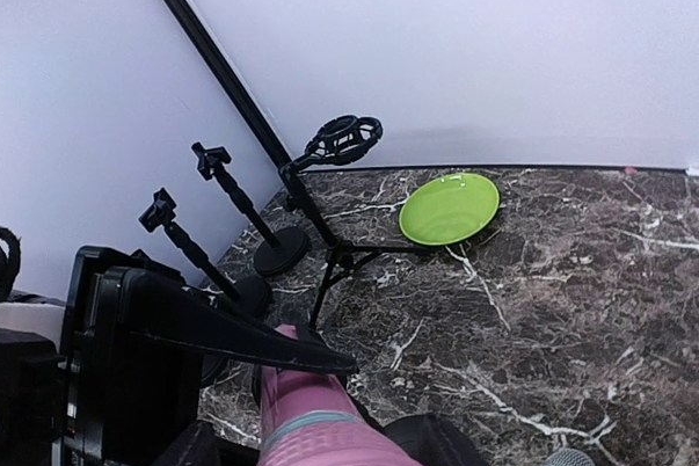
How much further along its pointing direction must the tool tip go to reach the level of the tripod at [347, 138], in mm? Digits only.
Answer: 416
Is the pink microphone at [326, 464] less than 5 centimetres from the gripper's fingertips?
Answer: yes
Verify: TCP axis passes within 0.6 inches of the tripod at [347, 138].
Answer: no
